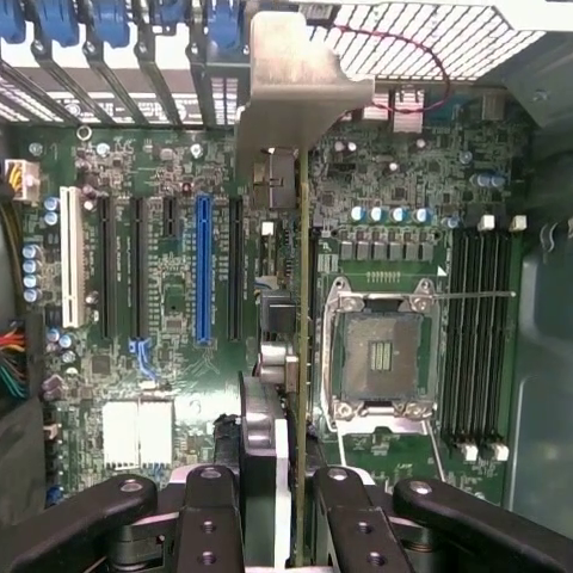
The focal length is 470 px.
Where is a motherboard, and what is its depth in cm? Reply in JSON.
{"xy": [158, 257], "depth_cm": 30.0}
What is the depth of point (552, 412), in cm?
27.5
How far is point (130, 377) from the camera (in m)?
0.307
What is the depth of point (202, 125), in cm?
28.7
